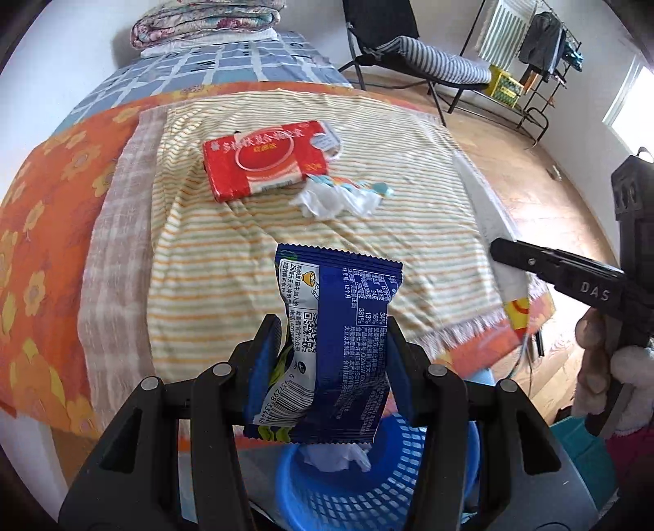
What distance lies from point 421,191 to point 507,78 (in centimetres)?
202.4

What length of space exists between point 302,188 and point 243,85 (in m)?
0.375

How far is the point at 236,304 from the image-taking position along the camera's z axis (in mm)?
201

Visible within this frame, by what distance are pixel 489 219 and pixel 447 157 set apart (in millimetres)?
308

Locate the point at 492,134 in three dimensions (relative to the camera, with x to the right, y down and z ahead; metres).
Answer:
(1.264, -0.949, 1.470)

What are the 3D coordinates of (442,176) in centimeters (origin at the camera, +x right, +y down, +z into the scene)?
(19.2, -13.7, 37.6)

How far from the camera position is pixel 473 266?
283 mm

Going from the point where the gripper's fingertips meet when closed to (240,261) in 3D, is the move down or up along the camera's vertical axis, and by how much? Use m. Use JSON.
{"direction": "up", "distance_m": 0.032}

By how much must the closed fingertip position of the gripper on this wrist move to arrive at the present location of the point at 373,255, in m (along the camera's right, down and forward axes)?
(0.047, -0.037, 0.124)

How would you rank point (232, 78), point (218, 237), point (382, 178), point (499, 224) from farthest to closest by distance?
point (232, 78) → point (382, 178) → point (218, 237) → point (499, 224)

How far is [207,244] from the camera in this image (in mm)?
224

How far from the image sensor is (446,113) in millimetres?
1415

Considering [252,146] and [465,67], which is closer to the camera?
[252,146]

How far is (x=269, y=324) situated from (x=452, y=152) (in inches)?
19.65

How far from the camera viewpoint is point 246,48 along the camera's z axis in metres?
0.724

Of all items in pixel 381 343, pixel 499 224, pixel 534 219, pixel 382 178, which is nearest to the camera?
pixel 381 343

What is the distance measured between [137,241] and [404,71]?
3.592 ft

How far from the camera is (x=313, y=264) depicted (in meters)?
0.107

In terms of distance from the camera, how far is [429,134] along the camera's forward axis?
45.6 cm

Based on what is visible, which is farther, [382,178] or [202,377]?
[382,178]

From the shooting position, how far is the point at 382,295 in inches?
4.25

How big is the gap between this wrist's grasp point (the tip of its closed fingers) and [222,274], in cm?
12.6

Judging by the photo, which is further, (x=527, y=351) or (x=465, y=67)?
(x=465, y=67)

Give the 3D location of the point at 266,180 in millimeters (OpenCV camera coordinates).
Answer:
(-66, -82, 253)

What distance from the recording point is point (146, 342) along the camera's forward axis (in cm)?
16.2

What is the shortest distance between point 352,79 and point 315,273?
1773 mm

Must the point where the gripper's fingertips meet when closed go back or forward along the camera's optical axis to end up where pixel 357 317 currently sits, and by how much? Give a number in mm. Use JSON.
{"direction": "back", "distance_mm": 27}
